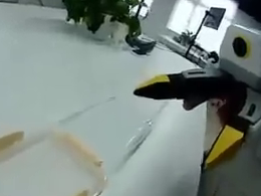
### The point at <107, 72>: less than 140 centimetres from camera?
yes

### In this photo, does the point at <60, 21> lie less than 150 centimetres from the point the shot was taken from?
yes

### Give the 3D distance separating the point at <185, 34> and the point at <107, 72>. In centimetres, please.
469.3 centimetres or so.

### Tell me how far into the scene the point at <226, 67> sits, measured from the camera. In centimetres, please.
Looks like 26.7 centimetres.

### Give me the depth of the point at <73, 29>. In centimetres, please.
It's roughly 92.4 centimetres from the lens.

